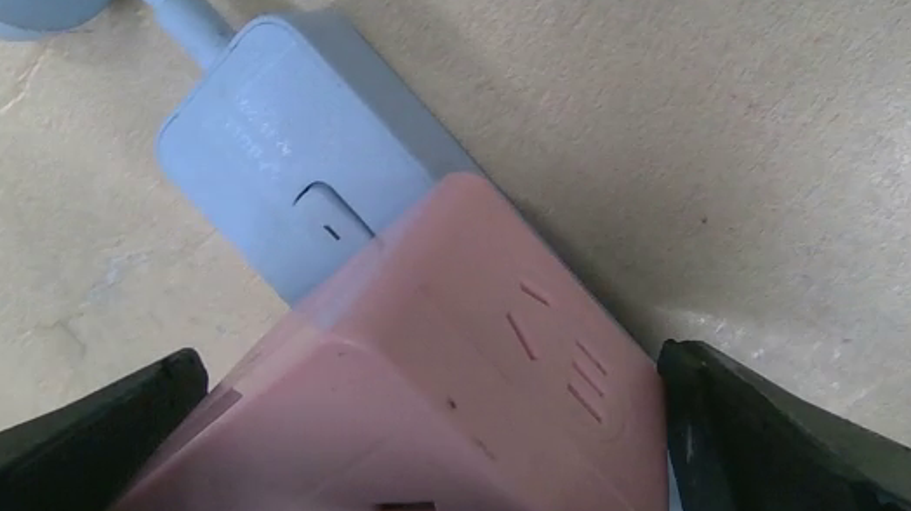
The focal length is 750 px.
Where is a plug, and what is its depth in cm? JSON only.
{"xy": [306, 148], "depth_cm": 13.6}
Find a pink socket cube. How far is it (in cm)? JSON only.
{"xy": [404, 496], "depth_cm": 8.6}
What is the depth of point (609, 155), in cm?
15.6
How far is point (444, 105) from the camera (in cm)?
16.0
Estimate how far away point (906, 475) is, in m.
0.081
